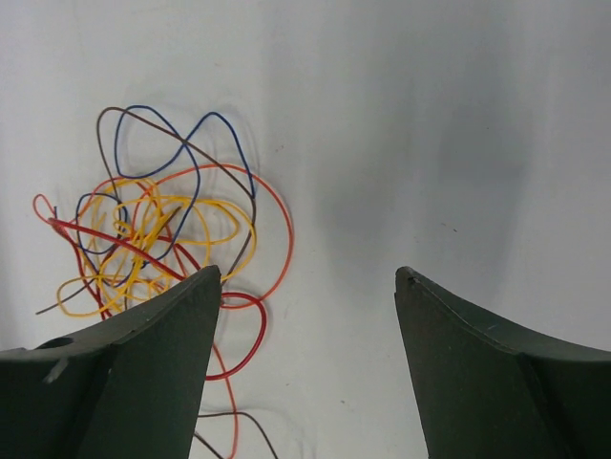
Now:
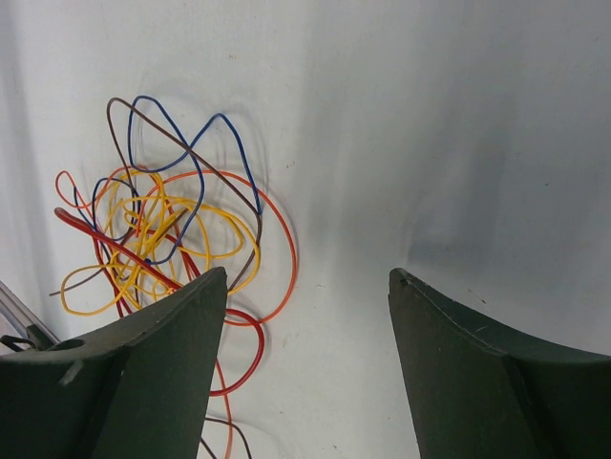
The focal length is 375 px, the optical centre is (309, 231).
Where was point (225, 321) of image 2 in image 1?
[223, 308]
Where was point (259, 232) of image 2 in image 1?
[253, 215]
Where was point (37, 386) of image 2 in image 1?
on the gripper
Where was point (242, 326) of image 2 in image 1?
[241, 308]
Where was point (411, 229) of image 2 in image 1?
[390, 184]
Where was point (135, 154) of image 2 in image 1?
[121, 165]
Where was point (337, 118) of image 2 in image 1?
[318, 103]
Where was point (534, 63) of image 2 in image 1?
[466, 42]
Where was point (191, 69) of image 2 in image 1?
[177, 79]
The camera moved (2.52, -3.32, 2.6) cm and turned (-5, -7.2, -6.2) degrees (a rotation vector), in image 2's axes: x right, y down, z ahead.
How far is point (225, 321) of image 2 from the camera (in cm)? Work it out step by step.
Match in image 1: (223, 308)
Lens distortion: small
Without the rotation = (223, 308) rotated by (5, 7.2, 6.2) degrees = (266, 266)
Shift in y = 266 - 321 = -55 px
Pixels from centre = 266 - 231 = 35 px
Depth = (focal length * move down - pixels from centre * move ahead) / shift = (375 * (-3.32) - 35 * 2.6) / (-55) = (-1245 - 91) / (-55) = -1336 / (-55) = 24.3 cm
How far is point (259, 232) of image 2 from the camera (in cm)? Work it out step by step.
Match in image 1: (253, 215)
Lens distortion: small
Without the rotation = (253, 215) rotated by (5, 7.2, 6.2) degrees = (304, 179)
Shift in y = 179 - 232 = -53 px
Pixels from centre = 179 - 231 = -52 px
Depth = (focal length * move down - pixels from centre * move ahead) / shift = (375 * (-3.32) - (-52) * 2.6) / (-53) = (-1245 - (-135.2)) / (-53) = -1109.8 / (-53) = 20.9 cm
